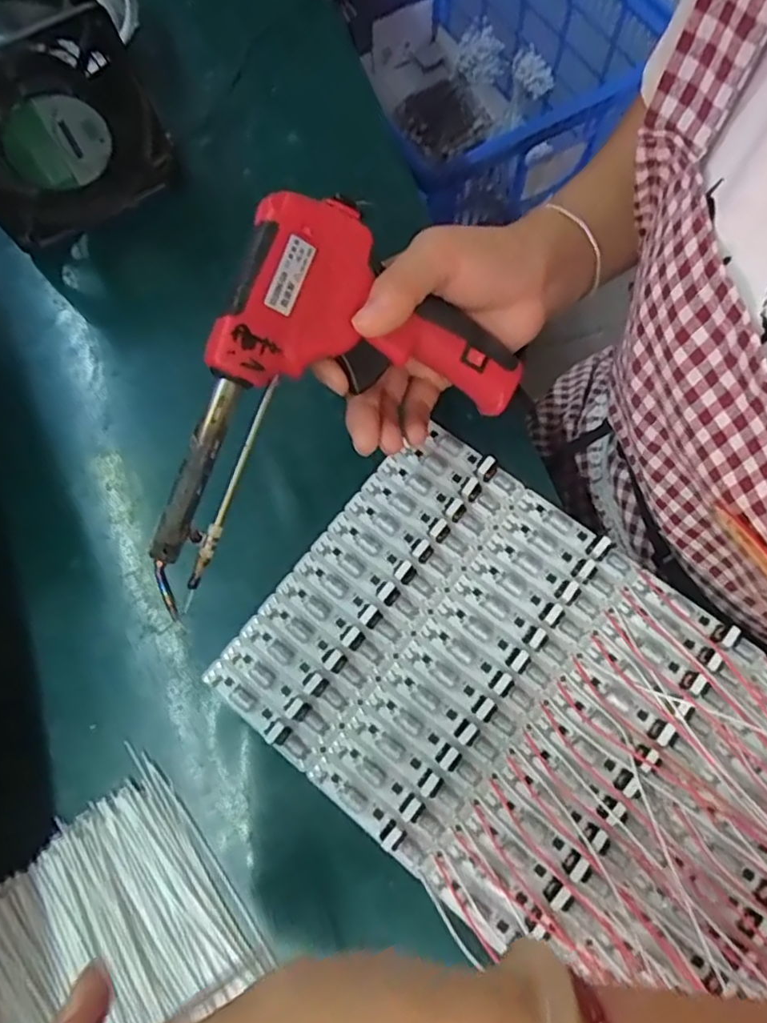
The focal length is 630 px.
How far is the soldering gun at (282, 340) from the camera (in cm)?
30.0
